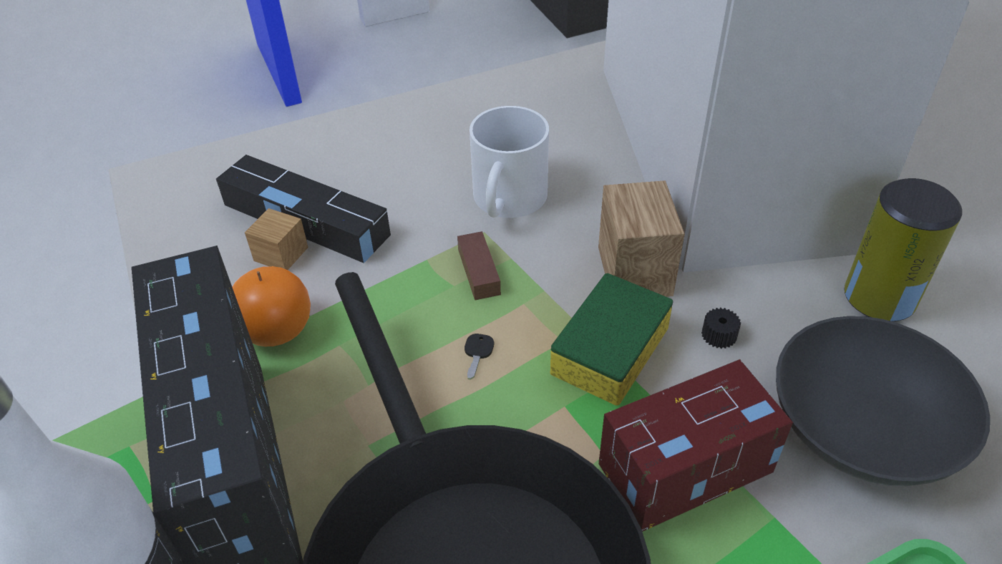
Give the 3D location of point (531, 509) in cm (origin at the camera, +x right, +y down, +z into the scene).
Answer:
(2.3, 17.6, 65.7)

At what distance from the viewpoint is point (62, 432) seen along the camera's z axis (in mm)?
1744

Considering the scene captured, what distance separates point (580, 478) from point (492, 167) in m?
0.334

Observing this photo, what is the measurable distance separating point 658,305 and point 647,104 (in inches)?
9.85

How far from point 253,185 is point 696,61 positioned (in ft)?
1.516

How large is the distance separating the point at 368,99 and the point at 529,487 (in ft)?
6.742

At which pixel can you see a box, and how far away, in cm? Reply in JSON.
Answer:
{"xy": [208, 418], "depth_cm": 54.3}

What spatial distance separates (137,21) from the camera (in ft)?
9.534

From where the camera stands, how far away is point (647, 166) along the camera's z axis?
0.921 metres

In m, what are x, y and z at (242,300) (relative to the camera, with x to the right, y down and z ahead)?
(-0.224, 0.016, 0.739)

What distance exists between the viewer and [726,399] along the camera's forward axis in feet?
2.114

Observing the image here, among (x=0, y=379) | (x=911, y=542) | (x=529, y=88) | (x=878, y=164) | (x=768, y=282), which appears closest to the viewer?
(x=0, y=379)

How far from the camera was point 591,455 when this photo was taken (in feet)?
2.279

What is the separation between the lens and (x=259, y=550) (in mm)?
564

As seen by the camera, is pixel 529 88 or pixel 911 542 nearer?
pixel 911 542

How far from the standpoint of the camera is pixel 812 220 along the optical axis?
2.654 feet

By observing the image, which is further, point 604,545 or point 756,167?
point 756,167

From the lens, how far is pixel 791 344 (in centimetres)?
71.5
